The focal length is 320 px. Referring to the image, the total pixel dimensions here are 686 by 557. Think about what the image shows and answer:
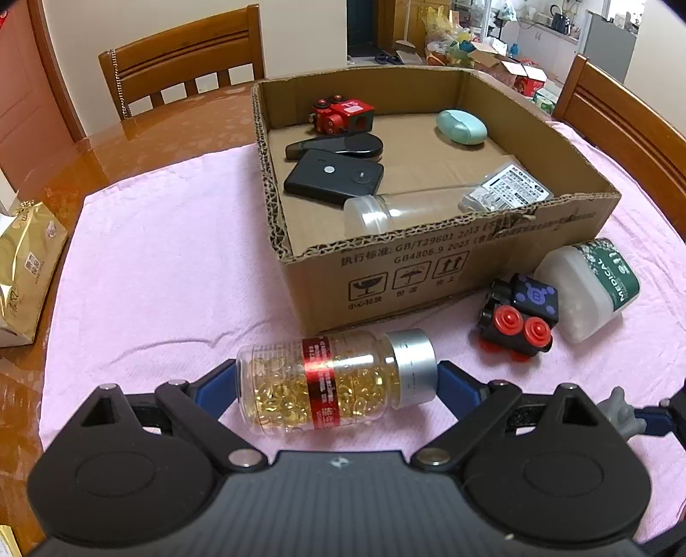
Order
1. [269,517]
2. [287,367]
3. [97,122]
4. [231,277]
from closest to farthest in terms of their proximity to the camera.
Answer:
[269,517] → [287,367] → [231,277] → [97,122]

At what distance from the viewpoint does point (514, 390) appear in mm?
83

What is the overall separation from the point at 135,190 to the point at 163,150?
8.0 centimetres

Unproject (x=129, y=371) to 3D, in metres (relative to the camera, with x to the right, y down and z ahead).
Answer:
(-0.138, 0.056, 0.173)

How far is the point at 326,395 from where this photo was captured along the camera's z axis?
0.122m

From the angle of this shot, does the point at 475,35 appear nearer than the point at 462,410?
No

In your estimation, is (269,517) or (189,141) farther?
(189,141)

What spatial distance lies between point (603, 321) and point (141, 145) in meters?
0.525

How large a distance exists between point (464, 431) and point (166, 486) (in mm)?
66

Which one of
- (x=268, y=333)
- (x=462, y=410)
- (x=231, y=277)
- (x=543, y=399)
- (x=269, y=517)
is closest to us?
(x=269, y=517)

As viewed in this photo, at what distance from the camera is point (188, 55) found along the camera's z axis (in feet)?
1.692

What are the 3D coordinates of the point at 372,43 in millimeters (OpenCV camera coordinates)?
(408, -2964, 3054)

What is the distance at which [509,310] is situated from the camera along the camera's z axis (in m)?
0.166

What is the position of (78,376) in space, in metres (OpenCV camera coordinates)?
(-0.189, 0.065, 0.167)

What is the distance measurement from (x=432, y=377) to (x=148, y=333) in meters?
0.180

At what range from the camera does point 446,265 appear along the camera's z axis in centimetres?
16.4

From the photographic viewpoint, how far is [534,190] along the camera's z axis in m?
0.231

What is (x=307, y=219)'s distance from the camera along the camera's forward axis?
0.222m

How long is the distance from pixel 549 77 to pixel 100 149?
14.922 feet

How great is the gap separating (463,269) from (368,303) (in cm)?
5.8

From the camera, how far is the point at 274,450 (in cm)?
15.1

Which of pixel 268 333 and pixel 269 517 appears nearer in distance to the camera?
pixel 269 517

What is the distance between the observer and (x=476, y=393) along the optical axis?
95mm
